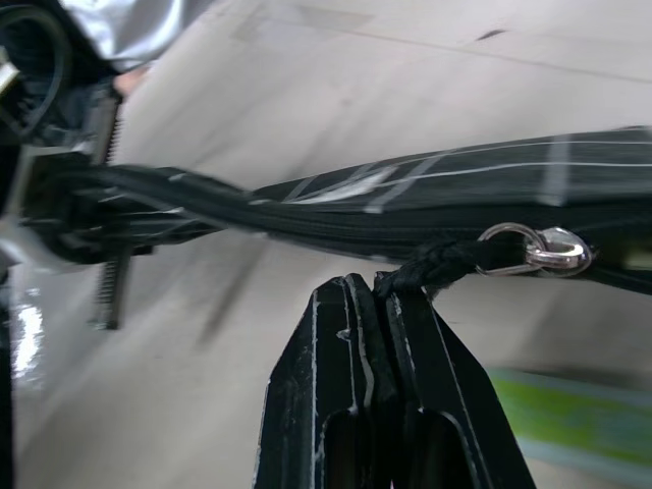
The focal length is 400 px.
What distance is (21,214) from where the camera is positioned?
0.159m

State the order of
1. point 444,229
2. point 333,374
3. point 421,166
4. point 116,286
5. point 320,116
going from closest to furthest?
point 333,374
point 444,229
point 421,166
point 116,286
point 320,116

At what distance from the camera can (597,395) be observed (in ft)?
0.401

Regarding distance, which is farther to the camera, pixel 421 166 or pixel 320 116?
pixel 320 116

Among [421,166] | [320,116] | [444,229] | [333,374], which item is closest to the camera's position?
[333,374]

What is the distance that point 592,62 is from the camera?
0.619ft

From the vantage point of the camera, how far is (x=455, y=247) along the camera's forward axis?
7.9 centimetres

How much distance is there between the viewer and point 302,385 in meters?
0.061

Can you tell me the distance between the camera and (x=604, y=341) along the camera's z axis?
0.423 feet

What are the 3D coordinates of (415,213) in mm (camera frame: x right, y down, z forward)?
(22, -7, 94)

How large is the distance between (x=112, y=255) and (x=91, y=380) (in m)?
0.143

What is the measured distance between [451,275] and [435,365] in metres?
0.021

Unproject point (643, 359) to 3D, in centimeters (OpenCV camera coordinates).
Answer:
(9.9, 3.5, 12.1)

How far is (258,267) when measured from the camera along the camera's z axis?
0.788 ft

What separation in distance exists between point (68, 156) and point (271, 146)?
0.507ft

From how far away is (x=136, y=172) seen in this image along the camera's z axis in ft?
0.481

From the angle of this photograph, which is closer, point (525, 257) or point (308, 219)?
point (525, 257)

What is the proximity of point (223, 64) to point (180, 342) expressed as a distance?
309mm

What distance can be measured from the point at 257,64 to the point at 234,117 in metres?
0.069

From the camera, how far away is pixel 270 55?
375mm

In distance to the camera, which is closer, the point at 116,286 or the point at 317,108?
the point at 116,286

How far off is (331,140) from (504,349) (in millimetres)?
171

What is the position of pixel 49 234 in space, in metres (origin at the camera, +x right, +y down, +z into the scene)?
(-0.115, -0.004, 0.169)
